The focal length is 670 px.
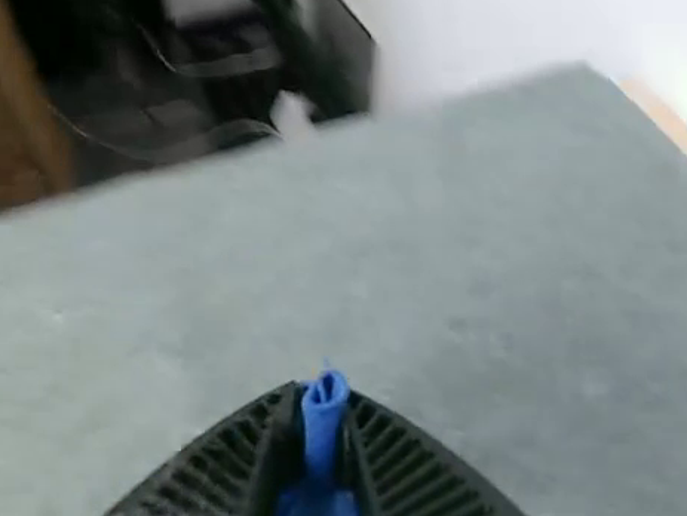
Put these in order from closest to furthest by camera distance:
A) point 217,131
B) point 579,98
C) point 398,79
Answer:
point 579,98 → point 398,79 → point 217,131

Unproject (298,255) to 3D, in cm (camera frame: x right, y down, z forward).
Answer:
(-3.0, -0.1, 46.0)

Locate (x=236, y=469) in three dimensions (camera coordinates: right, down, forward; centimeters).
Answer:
(-1.7, 3.3, 10.4)

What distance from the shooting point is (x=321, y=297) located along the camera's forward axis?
0.44m

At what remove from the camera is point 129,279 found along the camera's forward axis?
18.05 inches

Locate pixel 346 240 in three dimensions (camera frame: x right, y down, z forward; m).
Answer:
(0.002, -0.012, 0.463)

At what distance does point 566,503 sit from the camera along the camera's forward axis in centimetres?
35.7

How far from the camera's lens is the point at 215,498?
9.7cm

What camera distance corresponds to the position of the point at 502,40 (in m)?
0.72

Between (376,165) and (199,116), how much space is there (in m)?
1.00

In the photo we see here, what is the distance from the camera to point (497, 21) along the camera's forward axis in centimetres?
71.6

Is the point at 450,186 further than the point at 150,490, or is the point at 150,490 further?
the point at 450,186

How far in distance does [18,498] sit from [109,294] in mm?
134

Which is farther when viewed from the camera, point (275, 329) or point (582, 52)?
point (582, 52)

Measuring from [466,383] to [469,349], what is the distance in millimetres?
23

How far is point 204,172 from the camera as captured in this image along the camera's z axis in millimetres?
508

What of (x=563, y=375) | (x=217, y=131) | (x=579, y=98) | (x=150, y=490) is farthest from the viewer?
(x=217, y=131)

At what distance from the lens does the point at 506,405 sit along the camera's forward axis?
0.39 metres

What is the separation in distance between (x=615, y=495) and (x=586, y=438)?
0.109ft

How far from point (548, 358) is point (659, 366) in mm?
64

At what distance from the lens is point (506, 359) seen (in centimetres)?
40.5

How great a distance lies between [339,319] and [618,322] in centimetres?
17.4

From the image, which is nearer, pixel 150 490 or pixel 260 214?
pixel 150 490
